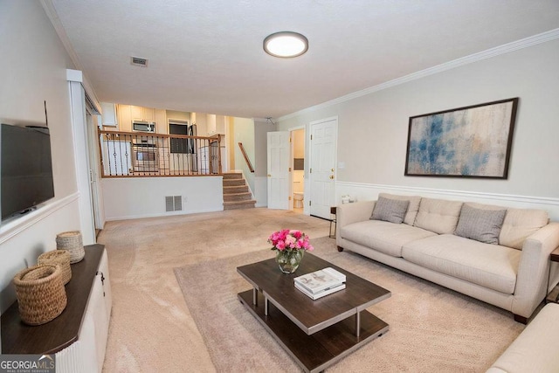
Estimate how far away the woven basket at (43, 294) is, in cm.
104.5
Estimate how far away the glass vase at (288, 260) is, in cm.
178.7
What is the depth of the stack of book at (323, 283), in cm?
163.3
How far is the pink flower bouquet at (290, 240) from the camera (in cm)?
174.1
